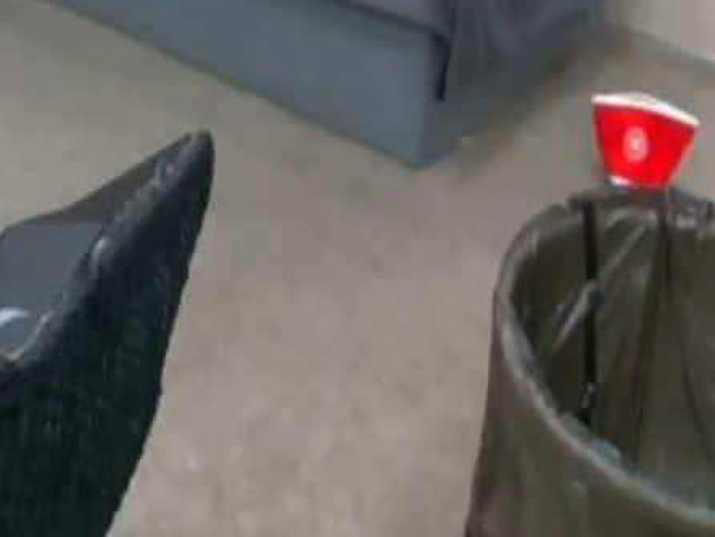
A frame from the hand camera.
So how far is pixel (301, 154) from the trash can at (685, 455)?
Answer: Straight line: 2.3 feet.
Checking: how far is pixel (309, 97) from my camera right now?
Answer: It's roughly 4.0 feet from the lens.
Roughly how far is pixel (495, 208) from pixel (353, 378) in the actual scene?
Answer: Straight line: 1.2 feet.
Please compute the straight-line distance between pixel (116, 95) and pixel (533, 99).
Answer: Roughly 2.3 feet.
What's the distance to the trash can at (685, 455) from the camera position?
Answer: Estimated at 2.0 feet.
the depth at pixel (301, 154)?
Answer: 3.9 feet or so.
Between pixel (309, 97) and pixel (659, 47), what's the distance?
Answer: I'd say 2.7 feet.
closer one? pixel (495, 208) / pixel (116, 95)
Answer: The nearer one is pixel (495, 208).
